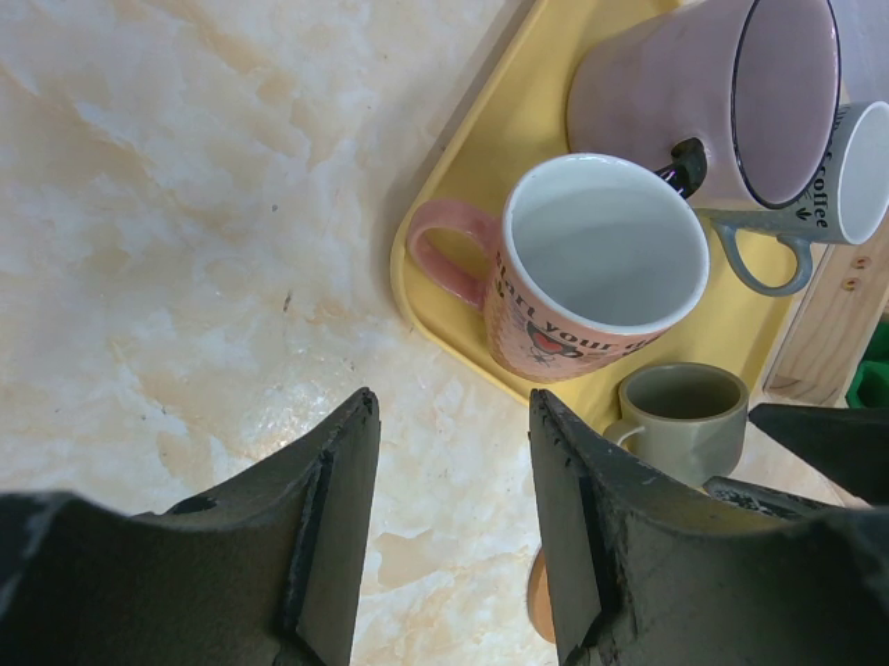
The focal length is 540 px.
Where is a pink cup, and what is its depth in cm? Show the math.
Location: (597, 253)
Opposite edges: (466, 301), (698, 222)
Size in the image = √((698 - 466)² + (301 - 222)²) = 245 px
True size ≈ 9.5 cm
Distance from the camera = focal length · true size / size in the image = 540 · 9.5 / 245 = 20.9 cm
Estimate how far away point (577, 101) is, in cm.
25.4
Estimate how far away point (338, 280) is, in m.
0.212
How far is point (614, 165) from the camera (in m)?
0.187
